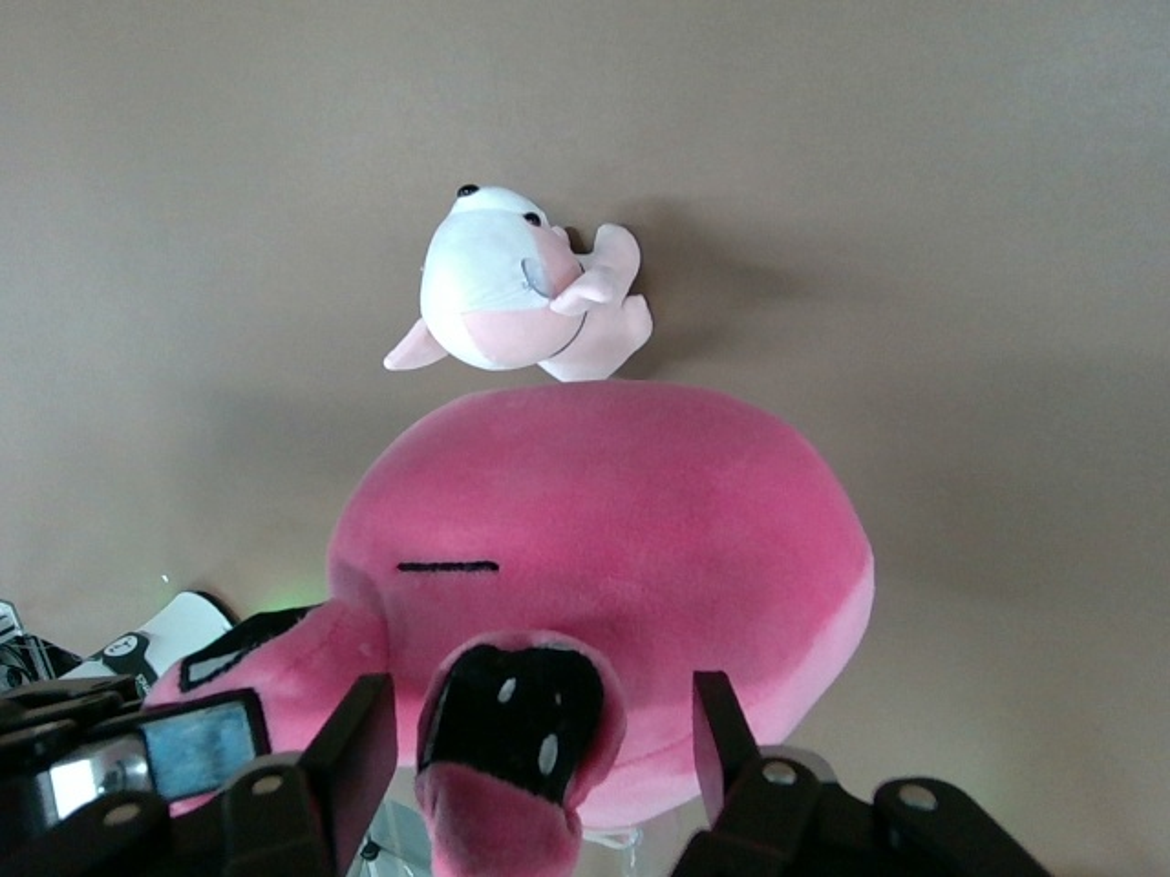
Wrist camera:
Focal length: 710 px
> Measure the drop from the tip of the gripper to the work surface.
40.0 cm
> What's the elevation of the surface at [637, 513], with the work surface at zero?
35.8 cm
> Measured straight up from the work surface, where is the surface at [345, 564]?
37.4 cm
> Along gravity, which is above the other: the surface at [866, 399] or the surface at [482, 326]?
the surface at [482, 326]
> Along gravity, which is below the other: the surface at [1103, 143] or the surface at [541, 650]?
the surface at [1103, 143]
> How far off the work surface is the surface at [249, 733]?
41.3 cm
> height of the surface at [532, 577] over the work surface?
36.8 cm
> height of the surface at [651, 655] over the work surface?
37.8 cm
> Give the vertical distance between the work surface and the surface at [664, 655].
37.7 cm
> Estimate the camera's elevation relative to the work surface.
50.9 cm
